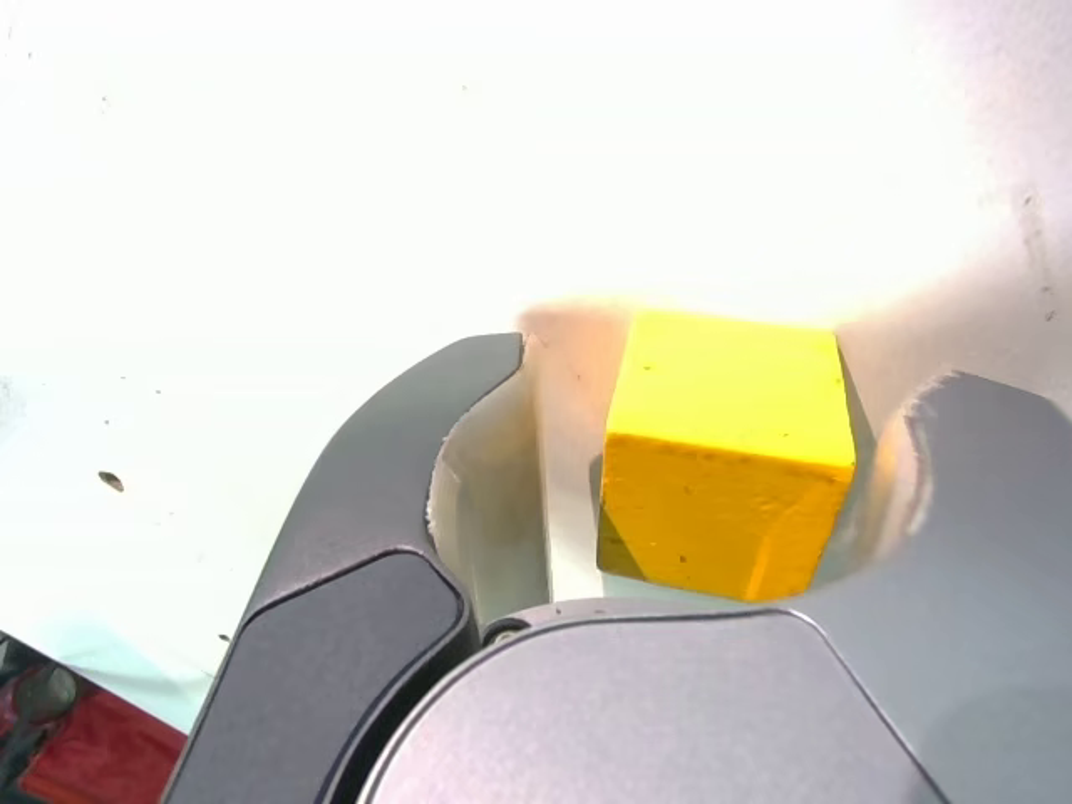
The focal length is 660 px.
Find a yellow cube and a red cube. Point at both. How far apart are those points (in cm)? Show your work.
Yellow cube: pixel (724, 449), depth ≈ 10.1 cm
Red cube: pixel (76, 752), depth ≈ 129.7 cm
Gap in the image plane ≈ 116.8 cm
Depth gap = 129.7 - 10.1 = 119.6 cm
Total distance = √(gap in the image plane² + depth gap²) = √(116.8² + 119.6²) = 167.2 cm
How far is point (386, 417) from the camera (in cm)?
9.3
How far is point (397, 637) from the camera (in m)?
0.07
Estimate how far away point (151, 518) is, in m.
0.25
